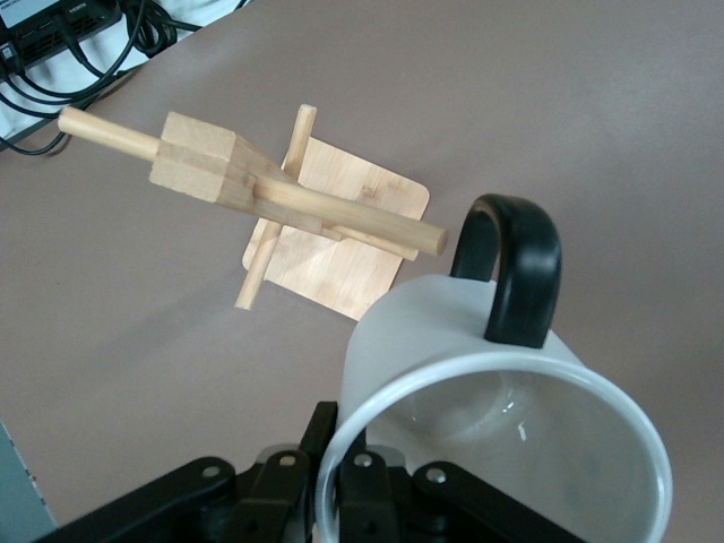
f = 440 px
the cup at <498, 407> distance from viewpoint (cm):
20.3
